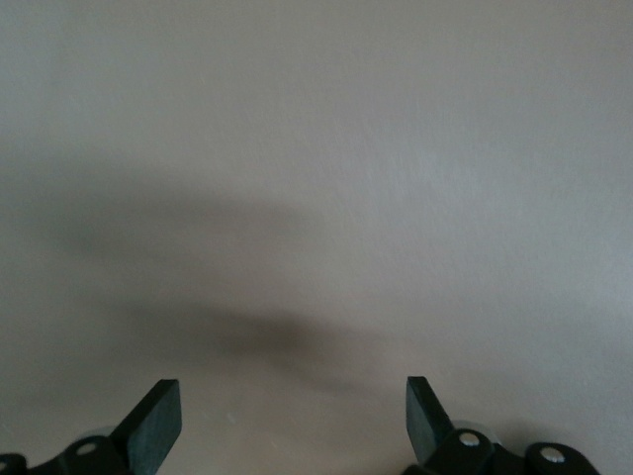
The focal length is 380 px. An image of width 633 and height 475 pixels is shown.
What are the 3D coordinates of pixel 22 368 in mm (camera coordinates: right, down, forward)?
(-160, 68, 205)

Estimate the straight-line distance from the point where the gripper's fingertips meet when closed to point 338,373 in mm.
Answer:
61

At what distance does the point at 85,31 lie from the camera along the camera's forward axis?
0.608 ft

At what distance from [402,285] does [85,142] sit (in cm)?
18.2

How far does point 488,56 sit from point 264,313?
0.183 meters

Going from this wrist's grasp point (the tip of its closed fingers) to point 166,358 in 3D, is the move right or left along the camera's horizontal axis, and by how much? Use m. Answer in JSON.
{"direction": "left", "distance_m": 0.074}

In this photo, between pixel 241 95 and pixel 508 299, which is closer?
pixel 241 95

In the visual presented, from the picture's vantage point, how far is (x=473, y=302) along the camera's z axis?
0.724 feet

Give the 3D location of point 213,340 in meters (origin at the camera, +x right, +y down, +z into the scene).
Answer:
(-0.059, 0.055, 0.212)

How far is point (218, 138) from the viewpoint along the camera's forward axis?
19.7 centimetres

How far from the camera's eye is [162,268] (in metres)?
0.204

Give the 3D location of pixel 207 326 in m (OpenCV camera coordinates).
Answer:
(-0.062, 0.046, 0.210)

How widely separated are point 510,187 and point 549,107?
48 millimetres

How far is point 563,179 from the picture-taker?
8.45 inches

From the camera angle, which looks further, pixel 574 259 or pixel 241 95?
pixel 574 259

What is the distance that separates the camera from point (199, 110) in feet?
0.639

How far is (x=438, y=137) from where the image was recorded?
0.676 ft

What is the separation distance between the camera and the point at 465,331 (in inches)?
8.76

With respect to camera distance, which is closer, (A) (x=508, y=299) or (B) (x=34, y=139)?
(B) (x=34, y=139)

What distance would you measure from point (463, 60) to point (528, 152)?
0.203 ft

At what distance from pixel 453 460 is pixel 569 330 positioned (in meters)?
0.176

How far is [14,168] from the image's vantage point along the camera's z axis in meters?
0.191

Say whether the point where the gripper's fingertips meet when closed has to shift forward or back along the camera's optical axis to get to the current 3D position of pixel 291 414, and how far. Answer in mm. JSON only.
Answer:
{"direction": "forward", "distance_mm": 57}

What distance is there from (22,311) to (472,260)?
0.807 feet

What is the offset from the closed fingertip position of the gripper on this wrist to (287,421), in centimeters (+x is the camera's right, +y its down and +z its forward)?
(-0.8, 4.2, 5.7)
